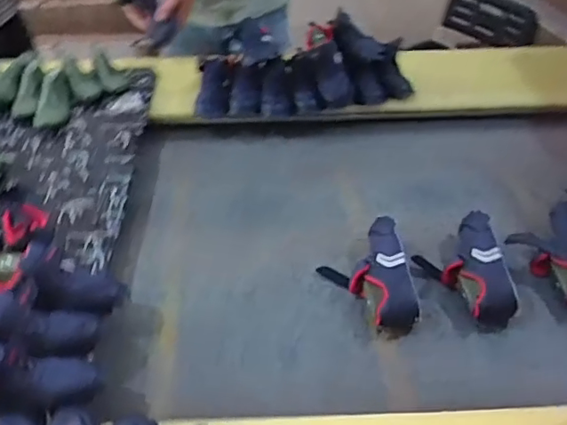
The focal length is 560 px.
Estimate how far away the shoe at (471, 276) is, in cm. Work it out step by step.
Opposite edges: (415, 255), (494, 330)
Real size parallel to the image plane: about 18.3 cm
Apparent size = sqrt((494 - 415)^2 + (330 - 255)^2) = 109 px
Depth = focal length * real size / apparent size = 560 * 18.3 / 109 = 94.0 cm
